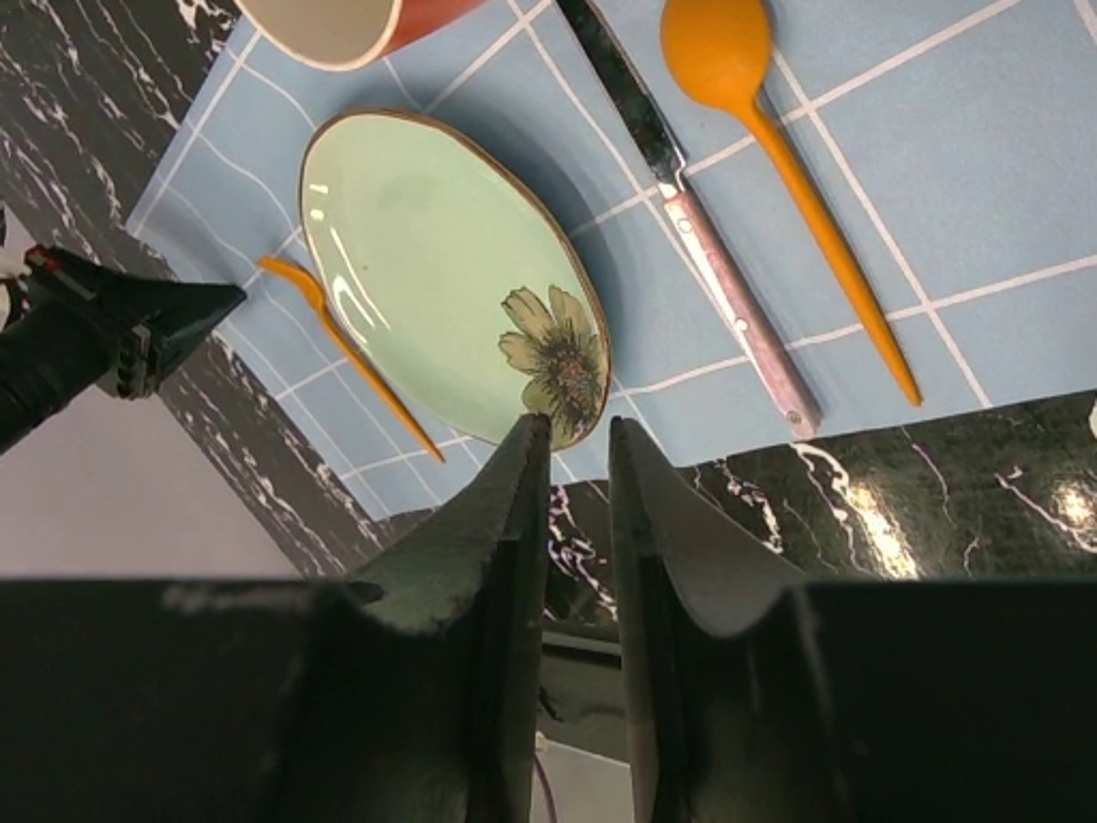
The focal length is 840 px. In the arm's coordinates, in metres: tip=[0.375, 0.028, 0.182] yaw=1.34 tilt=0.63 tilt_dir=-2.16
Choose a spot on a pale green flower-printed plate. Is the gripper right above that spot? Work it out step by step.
Pale green flower-printed plate: at (453, 277)
Where the gripper would land: (892, 99)
Gap right in the image: about -0.196 m
Gap up in the image: about -0.142 m
Image right, in the arm's axes = (cos(yaw), sin(yaw)) = (cos(1.34), sin(1.34)) = (0.229, 0.973)
Image up, in the arm's axes = (-sin(yaw), cos(yaw)) = (-0.973, 0.229)
Move = gap right * image right + gap up * image up = -0.196 * (0.229, 0.973) + (-0.142) * (-0.973, 0.229) = (0.093, -0.223) m
Goal = tip + move = (0.375, 0.028) + (0.093, -0.223) = (0.468, -0.195) m
Length of the move = sqrt(0.093^2 + (-0.223)^2) = 0.242 m
Lined up (within 0.02 m)? 0.242 >= 0.02, so no
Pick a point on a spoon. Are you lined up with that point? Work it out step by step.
Spoon: at (714, 31)
Where the gripper would land: (892, 99)
Gap right in the image: about -0.057 m
Gap up in the image: about 0.014 m
Image right, in the arm's axes = (cos(yaw), sin(yaw)) = (cos(1.34), sin(1.34)) = (0.229, 0.973)
Image up, in the arm's axes = (-sin(yaw), cos(yaw)) = (-0.973, 0.229)
Move = gap right * image right + gap up * image up = -0.057 * (0.229, 0.973) + 0.014 * (-0.973, 0.229) = (-0.027, -0.052) m
Goal = tip + move = (0.375, 0.028) + (-0.027, -0.052) = (0.348, -0.024) m
Length of the move = sqrt((-0.027)^2 + (-0.052)^2) = 0.059 m
Lined up (within 0.02 m)? 0.059 >= 0.02, so no
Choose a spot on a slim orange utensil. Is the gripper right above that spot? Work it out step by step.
Slim orange utensil: at (290, 271)
Where the gripper would land: (892, 99)
Gap right in the image: about -0.345 m
Gap up in the image: about -0.196 m
Image right, in the arm's axes = (cos(yaw), sin(yaw)) = (cos(1.34), sin(1.34)) = (0.229, 0.973)
Image up, in the arm's axes = (-sin(yaw), cos(yaw)) = (-0.973, 0.229)
Move = gap right * image right + gap up * image up = -0.345 * (0.229, 0.973) + (-0.196) * (-0.973, 0.229) = (0.112, -0.381) m
Goal = tip + move = (0.375, 0.028) + (0.112, -0.381) = (0.487, -0.353) m
Length of the move = sqrt(0.112^2 + (-0.381)^2) = 0.397 m
Lined up (within 0.02 m)? 0.397 >= 0.02, so no
